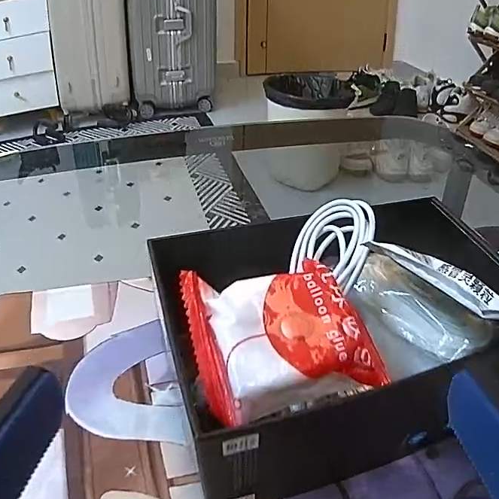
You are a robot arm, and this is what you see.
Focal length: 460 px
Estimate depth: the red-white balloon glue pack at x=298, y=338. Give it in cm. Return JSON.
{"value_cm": 15.6}
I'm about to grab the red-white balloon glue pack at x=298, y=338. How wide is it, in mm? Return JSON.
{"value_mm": 59}
